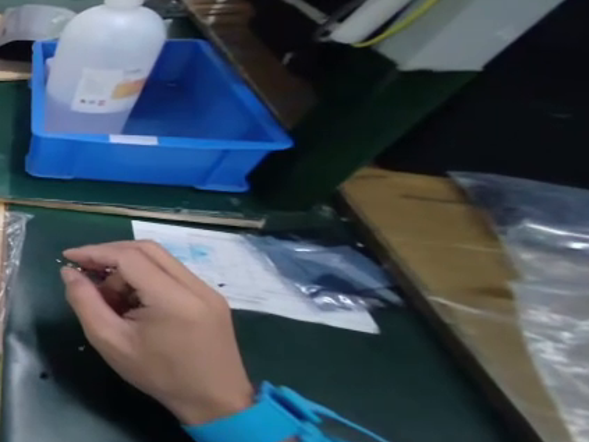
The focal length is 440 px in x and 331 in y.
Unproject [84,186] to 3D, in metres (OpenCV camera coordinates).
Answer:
(-0.138, -0.031, 0.503)

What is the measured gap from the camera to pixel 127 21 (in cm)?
46.2

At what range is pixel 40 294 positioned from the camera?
401 mm

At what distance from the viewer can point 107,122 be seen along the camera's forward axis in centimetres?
54.5

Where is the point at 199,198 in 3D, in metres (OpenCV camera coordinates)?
(-0.046, -0.020, 0.544)

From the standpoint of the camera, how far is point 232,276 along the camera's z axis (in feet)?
1.68

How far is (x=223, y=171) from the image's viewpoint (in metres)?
0.54

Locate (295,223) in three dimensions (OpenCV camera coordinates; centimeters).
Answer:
(2.0, 0.7, 59.7)

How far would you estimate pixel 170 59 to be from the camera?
0.71m

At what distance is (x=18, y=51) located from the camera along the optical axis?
0.66m

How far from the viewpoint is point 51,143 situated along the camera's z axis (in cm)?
46.3

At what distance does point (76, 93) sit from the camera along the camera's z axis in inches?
18.97
